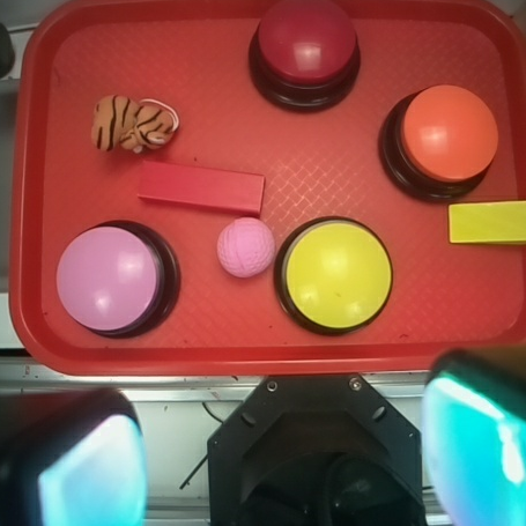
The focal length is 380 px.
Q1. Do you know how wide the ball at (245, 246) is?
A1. 0.038 metres.

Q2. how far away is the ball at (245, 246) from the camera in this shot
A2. 0.249 metres.

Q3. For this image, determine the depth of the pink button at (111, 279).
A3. 0.252 metres.

